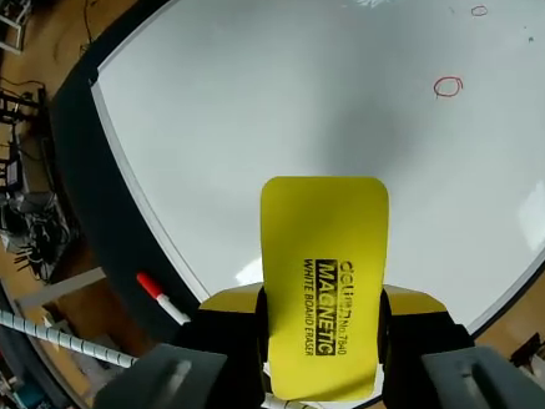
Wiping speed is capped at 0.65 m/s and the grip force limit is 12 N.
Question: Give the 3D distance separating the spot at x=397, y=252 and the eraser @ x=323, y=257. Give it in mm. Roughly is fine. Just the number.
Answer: 187

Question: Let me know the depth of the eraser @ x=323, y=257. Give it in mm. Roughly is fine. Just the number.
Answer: 90

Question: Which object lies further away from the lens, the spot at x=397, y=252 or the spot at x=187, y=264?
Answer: spot at x=187, y=264

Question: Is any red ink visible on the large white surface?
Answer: Yes, there are red loops drawn on it.

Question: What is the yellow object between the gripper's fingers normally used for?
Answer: It is used for wiping marks off a whiteboard.

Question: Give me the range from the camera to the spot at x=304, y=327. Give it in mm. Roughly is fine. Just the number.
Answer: 96

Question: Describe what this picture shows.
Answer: A gripper holds a yellow magnetic whiteboard eraser over a white board with red marks, with a red-capped pen nearby and cluttered equipment at the left.

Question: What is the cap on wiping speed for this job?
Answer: 0.65 m/s

